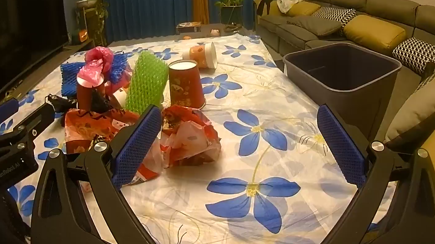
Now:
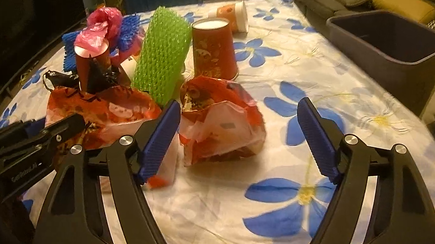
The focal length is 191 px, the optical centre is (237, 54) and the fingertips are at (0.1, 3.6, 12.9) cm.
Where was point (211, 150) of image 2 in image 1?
[182, 155]
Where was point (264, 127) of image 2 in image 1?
[219, 141]
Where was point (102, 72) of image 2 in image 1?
[102, 100]
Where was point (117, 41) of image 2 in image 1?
[109, 75]
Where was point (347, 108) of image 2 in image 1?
[291, 129]
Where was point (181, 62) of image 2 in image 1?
[160, 94]
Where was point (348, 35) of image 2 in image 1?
[298, 70]
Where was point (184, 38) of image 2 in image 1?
[162, 76]
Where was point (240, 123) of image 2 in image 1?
[200, 136]
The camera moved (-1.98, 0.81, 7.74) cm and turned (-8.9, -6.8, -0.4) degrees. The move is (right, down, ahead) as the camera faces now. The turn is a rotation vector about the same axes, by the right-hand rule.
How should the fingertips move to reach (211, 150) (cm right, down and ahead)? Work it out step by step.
Match in image 1: (182, 155)
Lens distortion: too large to triangulate
Depth ≈ 13.8 cm
Right of the camera ≈ -2.0 cm
Down from the camera ≈ 7.6 cm
Offset = (right, down, depth) - fingertips = (-2.0, 7.6, 13.8) - (0.1, 3.6, 12.9) = (-2.1, 4.0, 0.9) cm
Would closing now pinch that exact spot? no
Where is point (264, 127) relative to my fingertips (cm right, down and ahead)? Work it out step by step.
Match in image 1: (219, 141)
Lens distortion: too large to triangulate
Depth ≈ 14.7 cm
Right of the camera ≈ 2.2 cm
Down from the camera ≈ 6.0 cm
Offset = (right, down, depth) - fingertips = (2.2, 6.0, 14.7) - (0.1, 3.6, 12.9) = (2.1, 2.4, 1.8) cm
Would closing now pinch that exact spot? no
